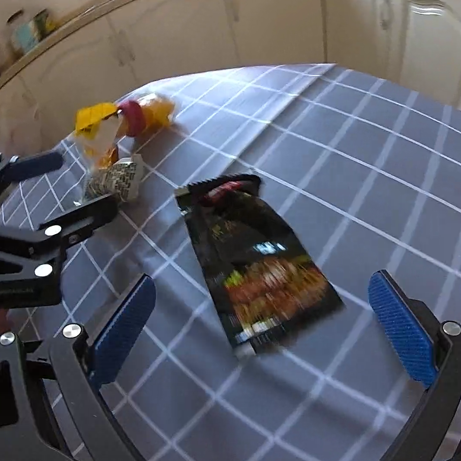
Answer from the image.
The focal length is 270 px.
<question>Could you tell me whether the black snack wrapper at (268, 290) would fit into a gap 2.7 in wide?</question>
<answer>Yes.</answer>
